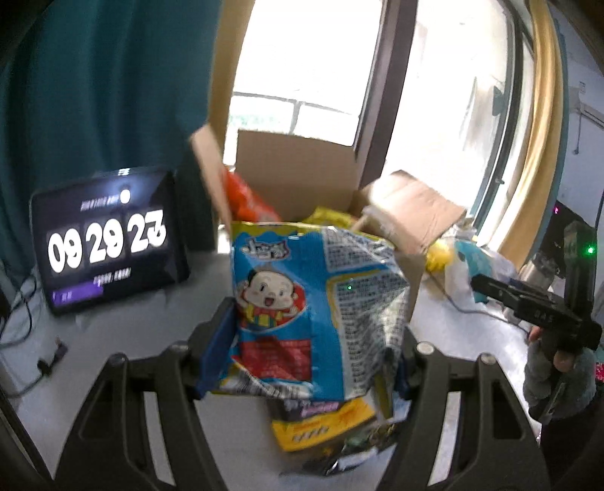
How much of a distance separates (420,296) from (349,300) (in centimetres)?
40.8

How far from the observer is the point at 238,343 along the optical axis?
0.295ft

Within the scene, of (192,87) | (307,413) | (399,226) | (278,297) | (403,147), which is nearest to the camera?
(278,297)

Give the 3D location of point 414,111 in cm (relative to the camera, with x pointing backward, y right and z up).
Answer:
(-179.3, 111.3, 130.2)

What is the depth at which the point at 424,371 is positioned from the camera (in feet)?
0.198

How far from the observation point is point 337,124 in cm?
189.7

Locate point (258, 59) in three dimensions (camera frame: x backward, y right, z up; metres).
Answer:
(-1.344, -0.331, 1.435)

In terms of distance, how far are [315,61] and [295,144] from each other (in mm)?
1689

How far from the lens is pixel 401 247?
1.027 ft

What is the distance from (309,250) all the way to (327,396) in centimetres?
6.1

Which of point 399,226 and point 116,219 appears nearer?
point 116,219

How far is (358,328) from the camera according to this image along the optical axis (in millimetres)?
85

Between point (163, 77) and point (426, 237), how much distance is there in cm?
44.5

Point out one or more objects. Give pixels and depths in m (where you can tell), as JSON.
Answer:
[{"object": "blue snack bag", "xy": [317, 306], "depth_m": 0.089}, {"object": "teal curtain", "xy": [94, 94]}, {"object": "open cardboard box", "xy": [298, 178], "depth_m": 0.447}]

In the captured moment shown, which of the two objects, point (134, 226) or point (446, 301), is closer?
point (134, 226)

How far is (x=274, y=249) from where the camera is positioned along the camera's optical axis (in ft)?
0.318

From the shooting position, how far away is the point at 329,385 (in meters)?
0.079

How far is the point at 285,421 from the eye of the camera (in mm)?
181
